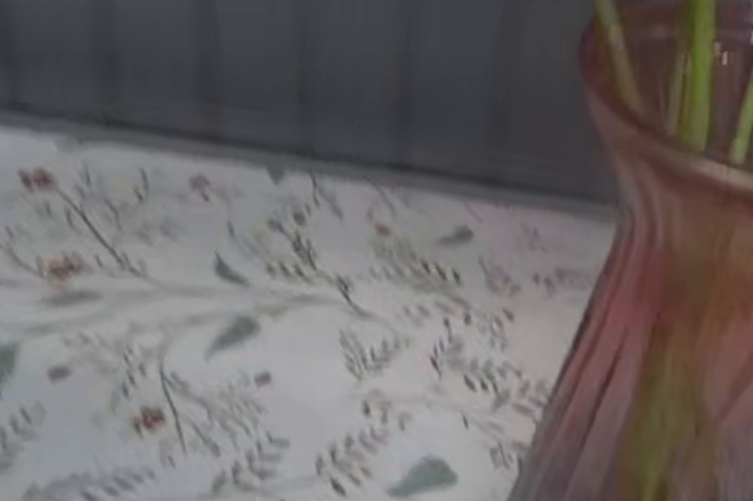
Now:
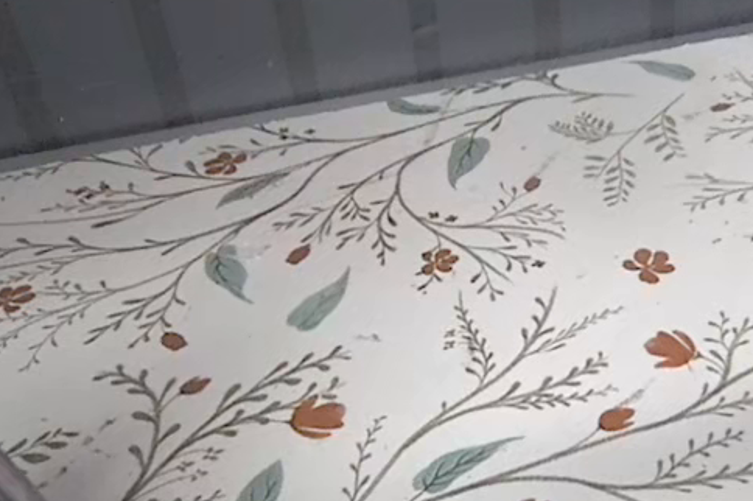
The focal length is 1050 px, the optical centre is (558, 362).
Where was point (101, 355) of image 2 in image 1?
hidden
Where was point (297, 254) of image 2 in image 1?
out of view
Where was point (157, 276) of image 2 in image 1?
hidden
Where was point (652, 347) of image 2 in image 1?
out of view
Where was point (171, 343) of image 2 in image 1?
hidden
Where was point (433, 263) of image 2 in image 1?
out of view
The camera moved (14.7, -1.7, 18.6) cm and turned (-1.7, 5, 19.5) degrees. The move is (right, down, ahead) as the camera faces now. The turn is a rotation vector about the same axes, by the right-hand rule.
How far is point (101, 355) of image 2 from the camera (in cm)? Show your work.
In image 1: hidden, so can't triangulate
Estimated depth: about 32.8 cm
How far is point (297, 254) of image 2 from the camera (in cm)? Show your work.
In image 1: out of view, so can't triangulate
Estimated depth: about 36.0 cm
